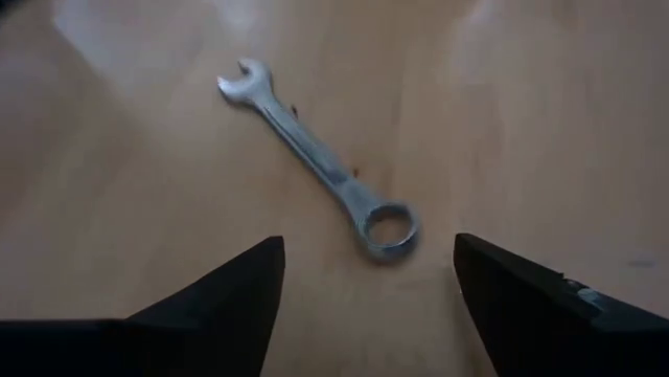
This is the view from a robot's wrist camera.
How much distance separates the camera from pixel x=51, y=29 in inches?
about 10 in
Depth estimate for pixel x=55, y=315, please. Use inches.
about 5 in
Depth estimate for pixel x=119, y=309, please. Use inches.
about 5 in
Give me the depth of pixel x=206, y=287. Use inches.
about 3 in
At what distance from the camera does pixel x=51, y=308 appear in inches?
about 5 in
